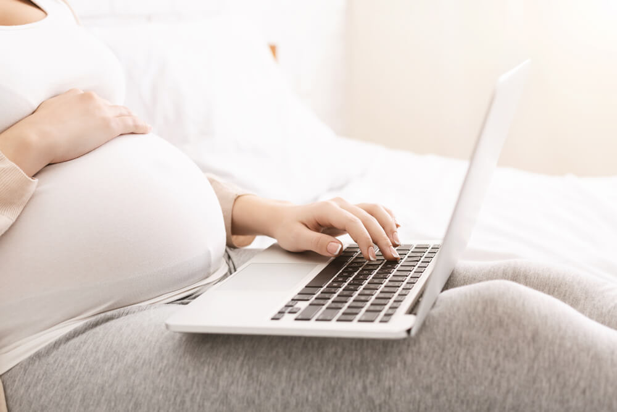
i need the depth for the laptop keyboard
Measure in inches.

36.3 in

